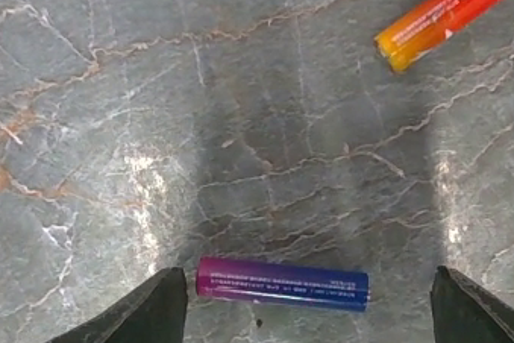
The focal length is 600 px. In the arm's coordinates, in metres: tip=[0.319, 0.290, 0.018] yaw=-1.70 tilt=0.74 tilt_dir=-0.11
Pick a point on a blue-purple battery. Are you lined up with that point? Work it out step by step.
Blue-purple battery: at (222, 278)
Where the gripper would land if lowered vertically: (306, 284)
Gap right in the image: about -0.021 m
Gap up in the image: about 0.002 m
Image right, in the arm's axes = (cos(yaw), sin(yaw)) = (cos(-1.70), sin(-1.70)) = (-0.129, -0.992)
Image up, in the arm's axes = (-sin(yaw), cos(yaw)) = (0.992, -0.129)
Move = gap right * image right + gap up * image up = -0.021 * (-0.129, -0.992) + 0.002 * (0.992, -0.129) = (0.005, 0.021) m
New position = tip + move = (0.319, 0.290) + (0.005, 0.021) = (0.324, 0.311) m
Distance to move = sqrt(0.005^2 + 0.021^2) = 0.022 m
Lined up (within 0.02 m)? 0.022 >= 0.02, so no
